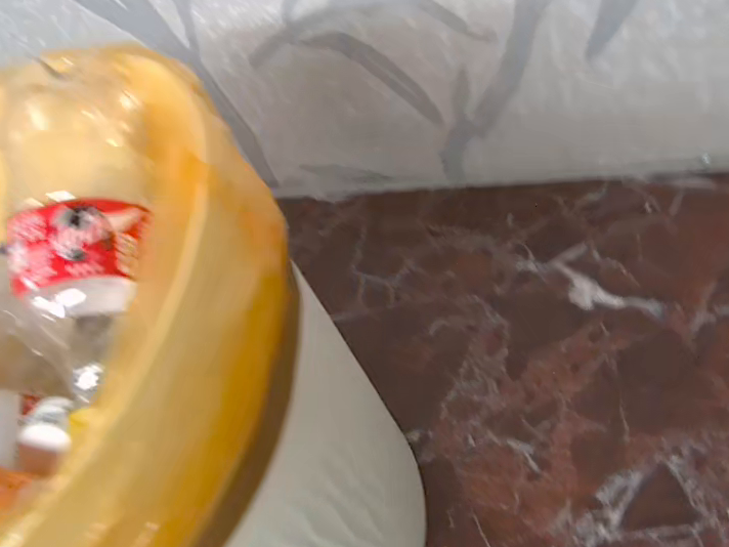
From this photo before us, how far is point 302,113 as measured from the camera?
63.2 centimetres

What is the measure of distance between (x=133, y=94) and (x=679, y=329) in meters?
0.366

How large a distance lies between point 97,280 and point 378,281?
1.098ft

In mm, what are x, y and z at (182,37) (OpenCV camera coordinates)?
(-159, -191, 600)

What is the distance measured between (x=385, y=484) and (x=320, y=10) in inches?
13.29

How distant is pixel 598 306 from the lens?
492 mm

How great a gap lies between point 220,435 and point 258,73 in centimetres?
43.6

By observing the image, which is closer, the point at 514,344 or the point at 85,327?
the point at 85,327

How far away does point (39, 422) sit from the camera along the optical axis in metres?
0.273

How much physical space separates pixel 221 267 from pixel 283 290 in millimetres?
39

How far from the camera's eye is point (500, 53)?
0.521 m

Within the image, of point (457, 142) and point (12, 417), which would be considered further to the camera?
point (457, 142)

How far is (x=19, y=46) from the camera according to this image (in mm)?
667

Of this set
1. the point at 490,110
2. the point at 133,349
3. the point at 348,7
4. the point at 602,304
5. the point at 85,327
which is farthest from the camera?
the point at 490,110

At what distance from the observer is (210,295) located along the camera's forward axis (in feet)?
0.731

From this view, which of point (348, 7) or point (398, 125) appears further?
point (398, 125)

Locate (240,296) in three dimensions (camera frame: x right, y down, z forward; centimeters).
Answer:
(-4.3, 0.7, 23.5)

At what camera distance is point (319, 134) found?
65.0 cm

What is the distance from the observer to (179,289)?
0.705ft

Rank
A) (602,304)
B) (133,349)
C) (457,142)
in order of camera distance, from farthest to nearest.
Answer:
(457,142) > (602,304) > (133,349)

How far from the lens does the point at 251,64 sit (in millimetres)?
602

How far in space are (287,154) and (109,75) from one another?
1.292ft

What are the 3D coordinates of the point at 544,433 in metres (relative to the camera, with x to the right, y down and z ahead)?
(0.118, 0.099, 0.457)
